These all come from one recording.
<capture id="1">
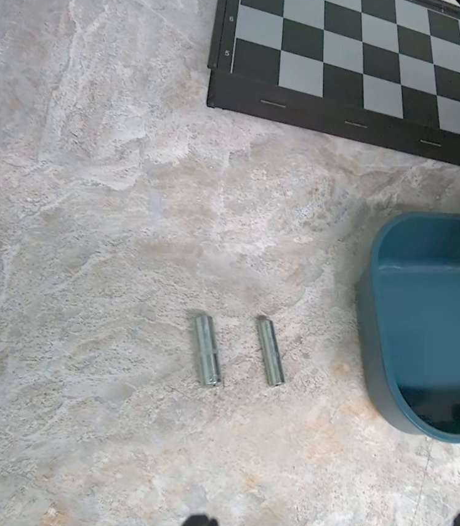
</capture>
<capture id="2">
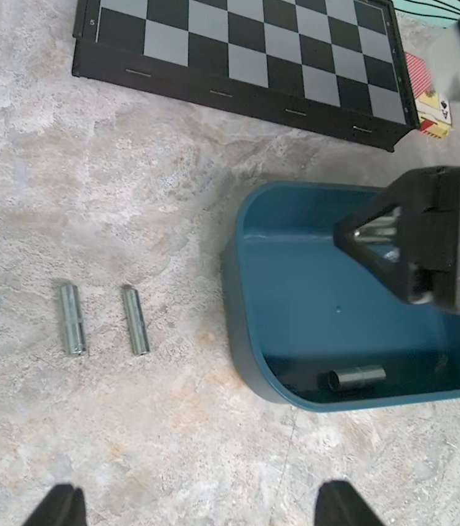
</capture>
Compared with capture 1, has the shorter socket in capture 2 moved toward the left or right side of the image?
left
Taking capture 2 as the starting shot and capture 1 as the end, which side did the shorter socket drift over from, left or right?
left
